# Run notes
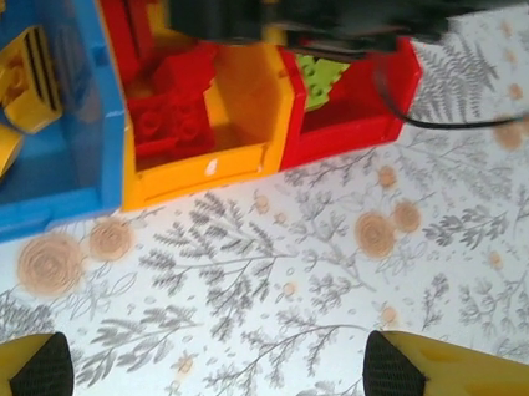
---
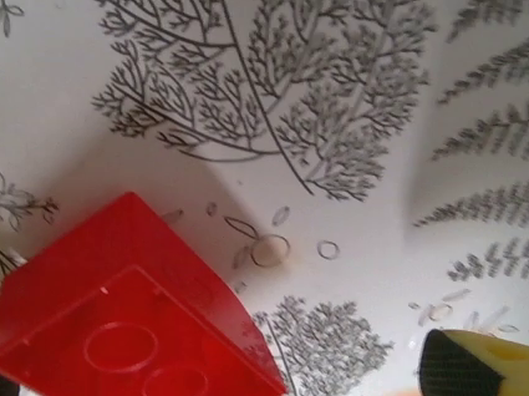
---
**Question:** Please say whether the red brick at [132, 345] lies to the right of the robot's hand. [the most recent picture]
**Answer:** nope

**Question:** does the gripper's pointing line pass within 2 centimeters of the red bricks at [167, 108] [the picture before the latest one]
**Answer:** nope

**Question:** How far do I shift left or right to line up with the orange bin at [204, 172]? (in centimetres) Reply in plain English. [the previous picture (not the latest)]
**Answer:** 0.5 centimeters to the left, approximately.

